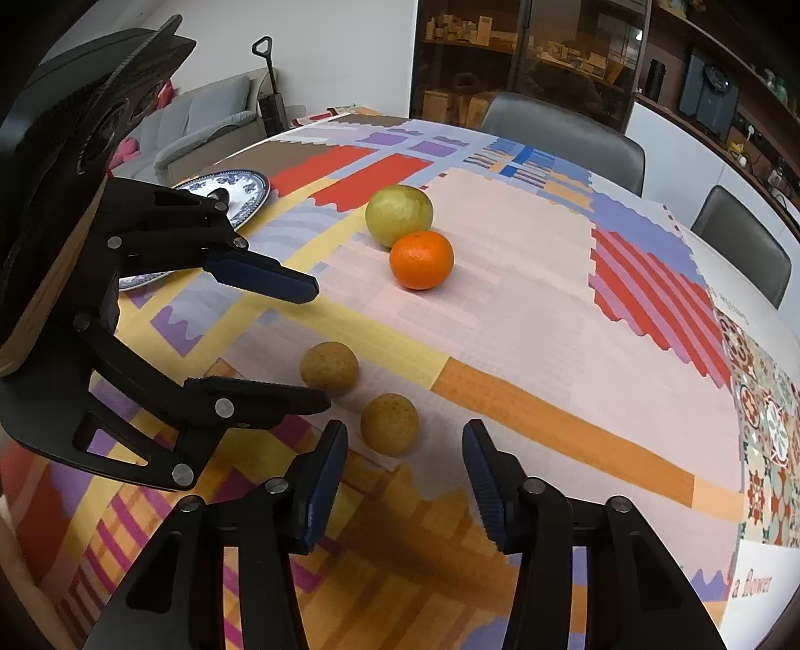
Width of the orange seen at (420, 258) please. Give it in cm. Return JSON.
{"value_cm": 4.0}
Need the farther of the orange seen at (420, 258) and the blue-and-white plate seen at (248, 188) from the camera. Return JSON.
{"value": "blue-and-white plate"}
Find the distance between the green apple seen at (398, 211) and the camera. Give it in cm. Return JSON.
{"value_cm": 19.6}
